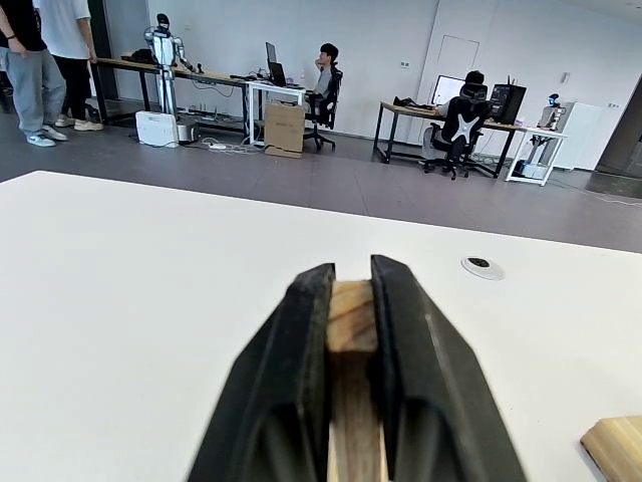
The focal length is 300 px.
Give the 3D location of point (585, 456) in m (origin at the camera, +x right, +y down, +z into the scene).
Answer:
(0.184, 0.150, 0.224)

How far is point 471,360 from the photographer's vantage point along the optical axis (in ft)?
0.20

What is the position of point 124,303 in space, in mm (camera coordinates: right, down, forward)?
(-208, 45, 294)

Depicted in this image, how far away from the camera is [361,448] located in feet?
0.27

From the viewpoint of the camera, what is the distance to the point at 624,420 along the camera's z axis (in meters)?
0.22

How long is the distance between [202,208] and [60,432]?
1.223 ft

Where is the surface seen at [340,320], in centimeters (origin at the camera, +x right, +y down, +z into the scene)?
(0.0, 1.6, 7.5)

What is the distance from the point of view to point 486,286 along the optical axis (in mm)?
430

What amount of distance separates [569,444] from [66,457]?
343 mm

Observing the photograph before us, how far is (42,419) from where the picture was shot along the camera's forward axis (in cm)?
19.2

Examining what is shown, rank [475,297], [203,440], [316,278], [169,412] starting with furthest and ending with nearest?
[475,297] → [169,412] → [316,278] → [203,440]

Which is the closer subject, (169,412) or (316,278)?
(316,278)

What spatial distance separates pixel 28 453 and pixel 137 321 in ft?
0.38

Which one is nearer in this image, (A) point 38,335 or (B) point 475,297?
(A) point 38,335

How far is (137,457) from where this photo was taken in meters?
0.18

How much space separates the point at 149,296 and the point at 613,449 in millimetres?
409

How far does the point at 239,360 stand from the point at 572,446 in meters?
0.29

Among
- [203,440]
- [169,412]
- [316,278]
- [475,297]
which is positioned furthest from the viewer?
[475,297]

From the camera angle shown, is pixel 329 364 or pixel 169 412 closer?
pixel 329 364

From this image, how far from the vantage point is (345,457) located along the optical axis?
0.271 feet

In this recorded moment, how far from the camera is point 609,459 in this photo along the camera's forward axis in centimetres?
20.9

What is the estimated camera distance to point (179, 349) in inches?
10.09

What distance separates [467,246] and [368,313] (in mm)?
508
